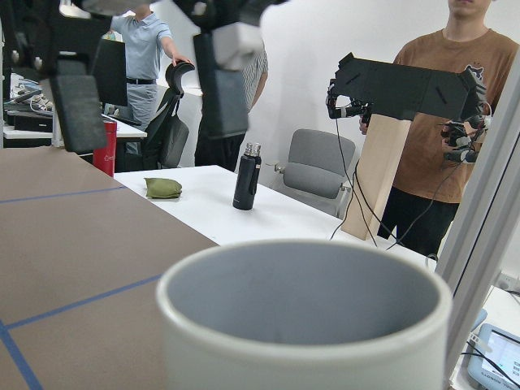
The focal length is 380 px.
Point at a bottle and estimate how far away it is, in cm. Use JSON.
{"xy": [249, 162], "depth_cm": 122.3}
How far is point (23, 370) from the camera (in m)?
0.415
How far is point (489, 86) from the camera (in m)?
1.384
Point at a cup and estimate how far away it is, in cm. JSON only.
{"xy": [271, 314], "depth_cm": 15.3}
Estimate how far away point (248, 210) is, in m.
1.285
